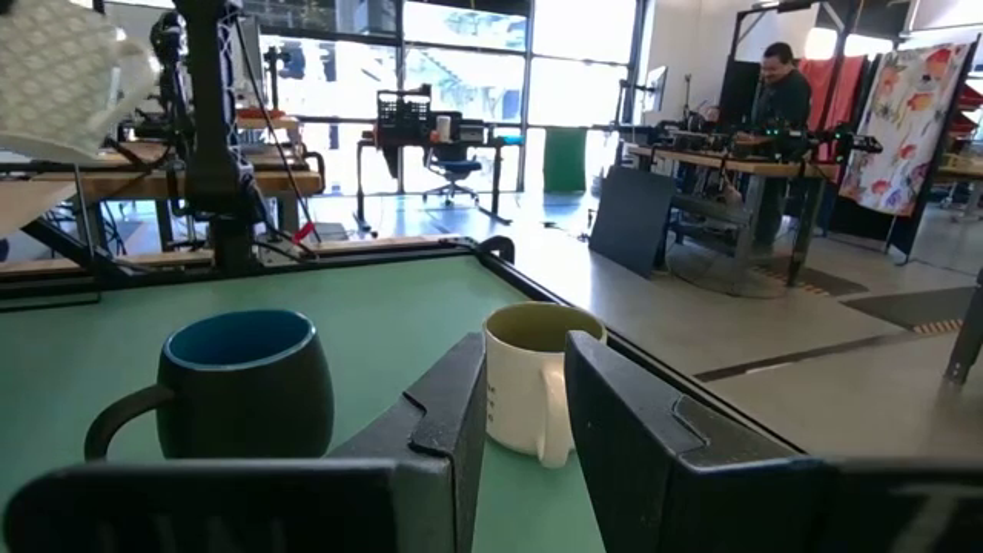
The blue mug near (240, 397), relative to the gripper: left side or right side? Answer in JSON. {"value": "left"}
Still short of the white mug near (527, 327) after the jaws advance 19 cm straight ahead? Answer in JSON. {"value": true}
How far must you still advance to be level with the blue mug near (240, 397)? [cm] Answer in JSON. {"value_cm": 11.9}
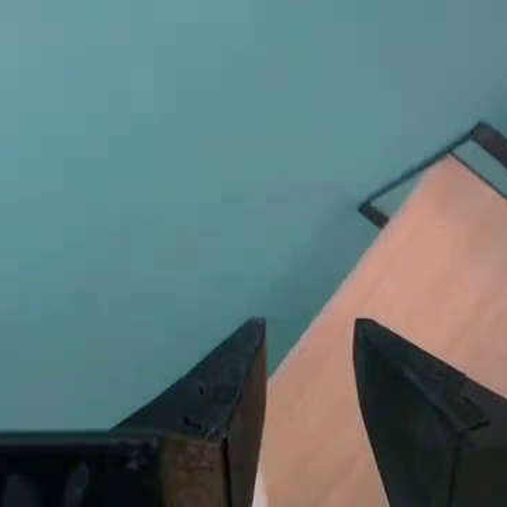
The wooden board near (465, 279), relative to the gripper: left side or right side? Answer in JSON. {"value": "right"}
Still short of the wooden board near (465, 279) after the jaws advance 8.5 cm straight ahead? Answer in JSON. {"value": true}
